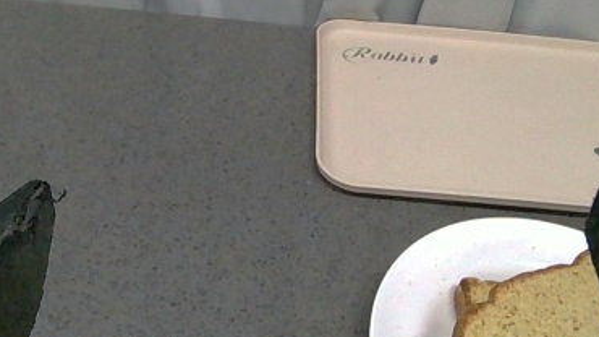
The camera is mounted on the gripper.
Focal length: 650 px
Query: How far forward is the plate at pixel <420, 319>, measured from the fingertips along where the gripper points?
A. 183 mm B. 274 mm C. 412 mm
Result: A
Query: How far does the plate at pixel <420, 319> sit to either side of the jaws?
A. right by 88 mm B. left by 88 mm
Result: A
